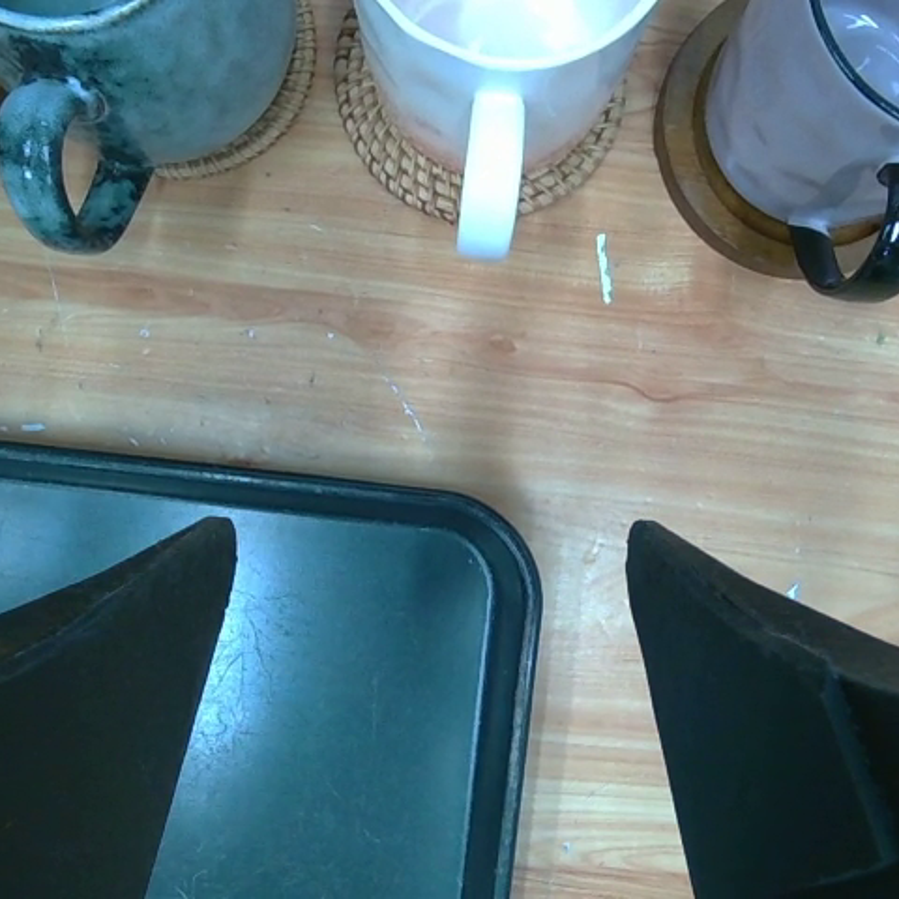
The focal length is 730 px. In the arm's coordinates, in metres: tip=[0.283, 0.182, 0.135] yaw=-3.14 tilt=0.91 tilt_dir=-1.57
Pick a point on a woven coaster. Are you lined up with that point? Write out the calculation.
Woven coaster: at (274, 132)
Going straight down, the gripper lands at: (437, 514)
Gap right in the picture ≈ -0.061 m
Gap up in the picture ≈ 0.138 m
Picture right, in the arm's axes = (cos(yaw), sin(yaw)) = (cos(-3.14), sin(-3.14)) = (-1.000, -0.002)
Picture up, in the arm's axes = (-sin(yaw), cos(yaw)) = (0.002, -1.000)
Move = gap right · picture right + gap up · picture up = -0.061 · (-1.000, -0.002) + 0.138 · (0.002, -1.000) = (0.061, -0.138) m
Target = tip + move = (0.283, 0.182) + (0.061, -0.138) = (0.344, 0.044) m
Length of the move = √(0.061² + (-0.138)²) = 0.151 m
Lined up (within 0.02 m)? 0.151 ≥ 0.02, so no
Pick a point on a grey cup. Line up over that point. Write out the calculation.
Grey cup: at (158, 83)
Going straight down, the gripper lands at: (437, 514)
Gap right in the picture ≈ -0.076 m
Gap up in the picture ≈ 0.119 m
Picture right, in the arm's axes = (cos(yaw), sin(yaw)) = (cos(-3.14), sin(-3.14)) = (-1.000, -0.002)
Picture up, in the arm's axes = (-sin(yaw), cos(yaw)) = (0.002, -1.000)
Move = gap right · picture right + gap up · picture up = -0.076 · (-1.000, -0.002) + 0.119 · (0.002, -1.000) = (0.076, -0.119) m
Target = tip + move = (0.283, 0.182) + (0.076, -0.119) = (0.359, 0.063) m
Length of the move = √(0.076² + (-0.119)²) = 0.141 m
Already lined up (within 0.02 m)? 0.141 ≥ 0.02, so no
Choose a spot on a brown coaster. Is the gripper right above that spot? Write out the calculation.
Brown coaster: at (412, 176)
Going straight down, the gripper lands at: (437, 514)
Gap right in the picture ≈ -0.010 m
Gap up in the picture ≈ 0.122 m
Picture right, in the arm's axes = (cos(yaw), sin(yaw)) = (cos(-3.14), sin(-3.14)) = (-1.000, -0.002)
Picture up, in the arm's axes = (-sin(yaw), cos(yaw)) = (0.002, -1.000)
Move = gap right · picture right + gap up · picture up = -0.010 · (-1.000, -0.002) + 0.122 · (0.002, -1.000) = (0.010, -0.122) m
Target = tip + move = (0.283, 0.182) + (0.010, -0.122) = (0.293, 0.060) m
Length of the move = √(0.010² + (-0.122)²) = 0.122 m
Lined up (within 0.02 m)? 0.122 ≥ 0.02, so no
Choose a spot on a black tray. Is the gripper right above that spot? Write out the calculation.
Black tray: at (354, 768)
Going straight down, the gripper lands at: (437, 514)
Gap right in the picture ≈ -0.030 m
Gap up in the picture ≈ -0.095 m
Picture right, in the arm's axes = (cos(yaw), sin(yaw)) = (cos(-3.14), sin(-3.14)) = (-1.000, -0.002)
Picture up, in the arm's axes = (-sin(yaw), cos(yaw)) = (0.002, -1.000)
Move = gap right · picture right + gap up · picture up = -0.030 · (-1.000, -0.002) + (-0.095) · (0.002, -1.000) = (0.030, 0.095) m
Target = tip + move = (0.283, 0.182) + (0.030, 0.095) = (0.313, 0.277) m
Length of the move = √(0.030² + 0.095²) = 0.100 m
Lined up (within 0.02 m)? 0.100 ≥ 0.02, so no
